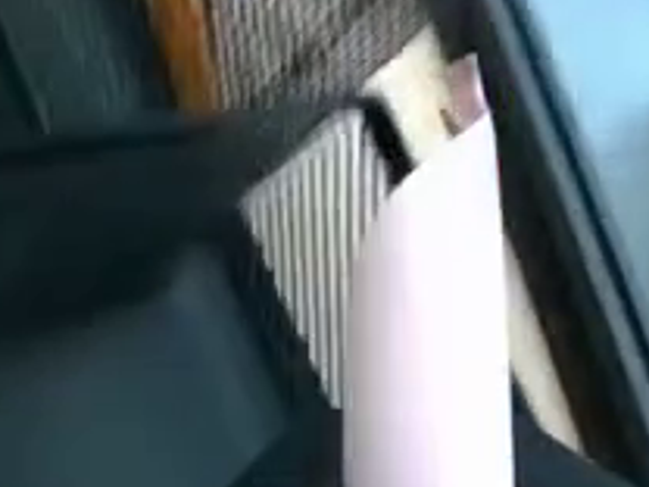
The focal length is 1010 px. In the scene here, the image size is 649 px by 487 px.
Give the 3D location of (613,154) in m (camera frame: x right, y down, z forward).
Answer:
(0.561, -0.171, 1.980)

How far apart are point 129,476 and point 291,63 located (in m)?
0.07

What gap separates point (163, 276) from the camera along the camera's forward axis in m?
0.18

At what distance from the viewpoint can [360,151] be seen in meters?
0.23

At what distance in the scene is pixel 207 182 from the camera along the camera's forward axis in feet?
0.55

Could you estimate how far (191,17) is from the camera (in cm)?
15.6

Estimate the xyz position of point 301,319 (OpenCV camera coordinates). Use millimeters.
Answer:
(-5, 15, 199)

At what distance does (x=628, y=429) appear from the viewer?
9.35 inches

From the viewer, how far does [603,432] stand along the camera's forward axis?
24.0 cm

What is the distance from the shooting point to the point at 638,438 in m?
0.24

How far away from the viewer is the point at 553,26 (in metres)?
2.06

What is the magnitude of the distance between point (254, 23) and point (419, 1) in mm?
25

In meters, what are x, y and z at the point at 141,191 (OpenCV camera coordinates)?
(-0.028, -0.008, 0.156)

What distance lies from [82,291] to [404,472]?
10.5cm

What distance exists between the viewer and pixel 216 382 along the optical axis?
0.18 m

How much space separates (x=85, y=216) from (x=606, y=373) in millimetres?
140

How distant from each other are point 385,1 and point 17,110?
2.52 inches
